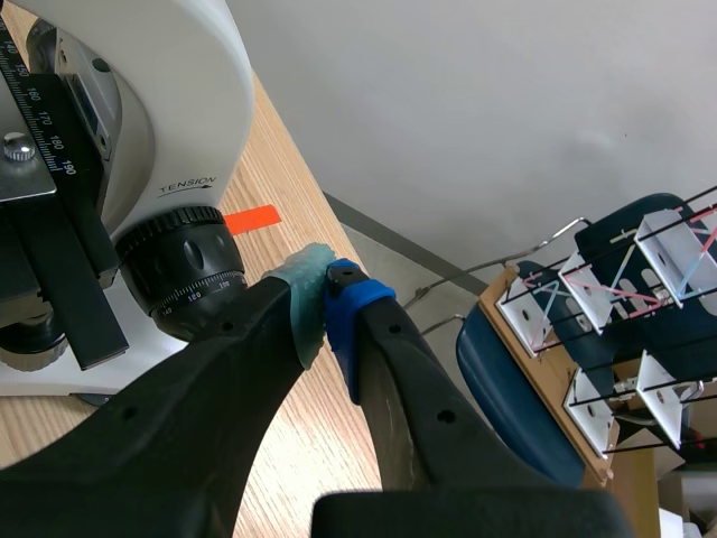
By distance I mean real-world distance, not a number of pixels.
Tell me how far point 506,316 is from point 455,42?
604 millimetres

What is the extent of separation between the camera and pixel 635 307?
98.3cm

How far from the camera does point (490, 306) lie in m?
1.00

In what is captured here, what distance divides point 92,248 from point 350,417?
28.5 centimetres

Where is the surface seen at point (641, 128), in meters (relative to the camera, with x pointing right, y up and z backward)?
(0.634, 0.319, -0.996)

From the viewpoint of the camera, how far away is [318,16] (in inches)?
34.64

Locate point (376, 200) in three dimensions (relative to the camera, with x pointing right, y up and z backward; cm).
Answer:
(3.4, 20.4, -134.9)

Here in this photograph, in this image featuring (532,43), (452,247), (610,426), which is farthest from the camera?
(452,247)

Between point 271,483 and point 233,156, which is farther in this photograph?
point 271,483

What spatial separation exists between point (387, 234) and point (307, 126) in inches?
18.99

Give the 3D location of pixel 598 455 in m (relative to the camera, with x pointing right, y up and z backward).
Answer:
(0.540, -0.438, -1.003)

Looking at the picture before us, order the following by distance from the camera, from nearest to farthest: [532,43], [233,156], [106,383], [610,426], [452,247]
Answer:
[233,156]
[106,383]
[532,43]
[610,426]
[452,247]

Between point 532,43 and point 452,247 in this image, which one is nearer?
point 532,43

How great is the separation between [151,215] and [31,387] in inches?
5.09

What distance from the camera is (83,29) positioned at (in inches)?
4.05

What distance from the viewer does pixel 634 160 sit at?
3.513 feet

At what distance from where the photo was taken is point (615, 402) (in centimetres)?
113.3

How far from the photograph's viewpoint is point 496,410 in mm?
932

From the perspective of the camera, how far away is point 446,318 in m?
1.56

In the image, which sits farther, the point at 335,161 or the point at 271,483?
the point at 335,161

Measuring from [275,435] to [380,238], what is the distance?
118.8 centimetres

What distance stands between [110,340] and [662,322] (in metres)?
1.14

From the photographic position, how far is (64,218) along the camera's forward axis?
0.14 meters
